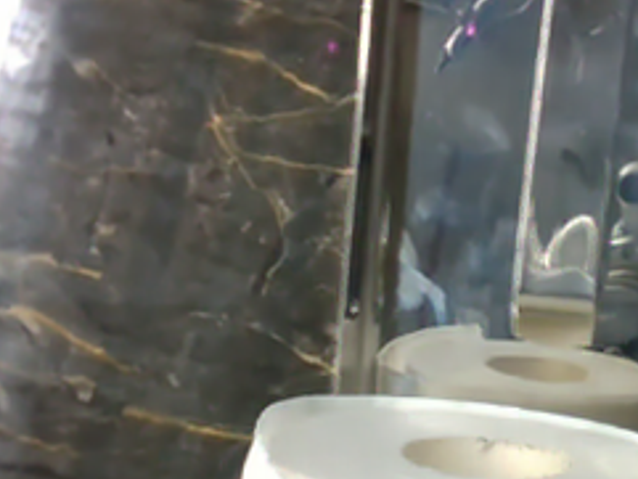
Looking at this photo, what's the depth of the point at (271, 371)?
~34.3 cm
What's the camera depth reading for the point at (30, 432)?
~35.6 cm
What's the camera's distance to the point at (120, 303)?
~34.9 cm
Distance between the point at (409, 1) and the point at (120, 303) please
~11.7 cm
